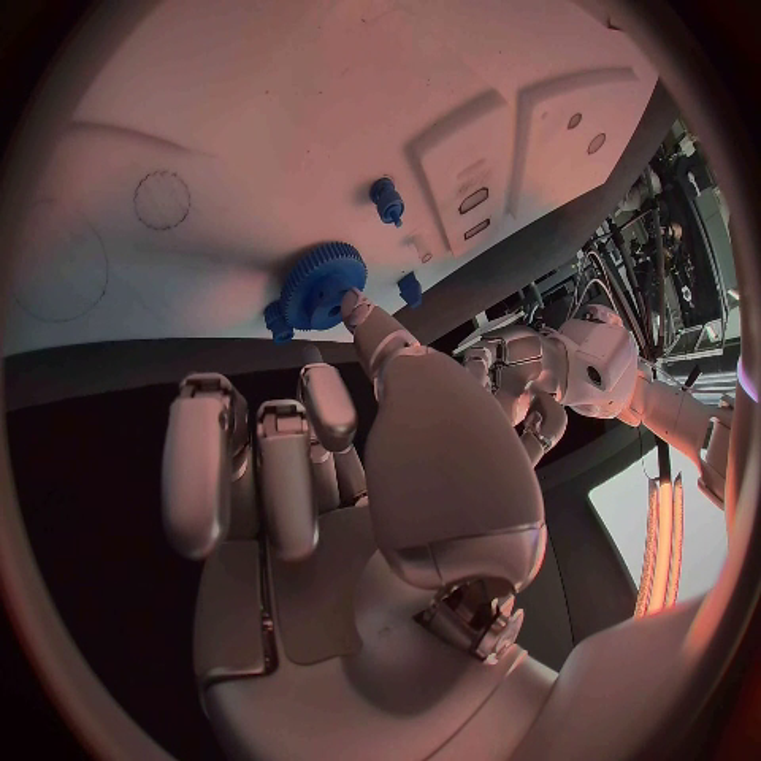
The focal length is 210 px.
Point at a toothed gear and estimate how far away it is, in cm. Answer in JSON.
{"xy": [313, 292], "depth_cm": 12.2}
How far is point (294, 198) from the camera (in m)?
0.079
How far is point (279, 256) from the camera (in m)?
0.104
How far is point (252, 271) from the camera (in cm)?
10.3
